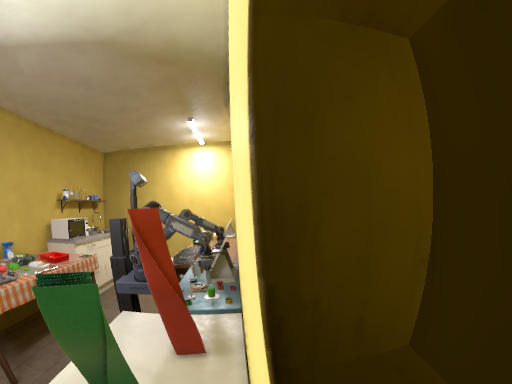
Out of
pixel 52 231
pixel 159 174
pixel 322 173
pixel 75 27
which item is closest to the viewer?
pixel 322 173

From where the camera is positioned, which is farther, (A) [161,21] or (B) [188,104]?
(B) [188,104]

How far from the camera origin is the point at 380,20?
4.18 inches

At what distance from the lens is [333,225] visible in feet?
0.744

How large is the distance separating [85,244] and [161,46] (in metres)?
2.692

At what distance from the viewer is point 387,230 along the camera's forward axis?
13.5 cm

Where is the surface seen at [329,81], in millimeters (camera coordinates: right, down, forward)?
(75, -113, 205)

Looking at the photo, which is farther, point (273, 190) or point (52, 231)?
point (52, 231)

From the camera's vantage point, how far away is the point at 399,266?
0.120m

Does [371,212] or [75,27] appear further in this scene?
[75,27]

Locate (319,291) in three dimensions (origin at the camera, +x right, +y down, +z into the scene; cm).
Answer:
(8.3, 13.0, 26.8)

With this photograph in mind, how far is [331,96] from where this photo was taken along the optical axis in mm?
206

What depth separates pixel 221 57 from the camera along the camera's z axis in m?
1.636

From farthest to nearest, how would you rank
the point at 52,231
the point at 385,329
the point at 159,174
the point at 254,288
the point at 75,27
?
the point at 159,174 → the point at 52,231 → the point at 75,27 → the point at 385,329 → the point at 254,288

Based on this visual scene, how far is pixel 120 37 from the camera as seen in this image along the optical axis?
1.141m

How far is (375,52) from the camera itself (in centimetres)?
12.3

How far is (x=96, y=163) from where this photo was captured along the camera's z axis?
3.659 m

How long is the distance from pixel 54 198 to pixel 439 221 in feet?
12.627

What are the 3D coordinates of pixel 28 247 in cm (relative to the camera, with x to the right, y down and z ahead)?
(-288.1, 70.3, 175.4)

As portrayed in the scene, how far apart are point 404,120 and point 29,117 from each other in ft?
11.544

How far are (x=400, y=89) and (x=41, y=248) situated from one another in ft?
11.932

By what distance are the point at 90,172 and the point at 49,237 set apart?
5.274ft

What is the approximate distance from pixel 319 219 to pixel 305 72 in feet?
0.637
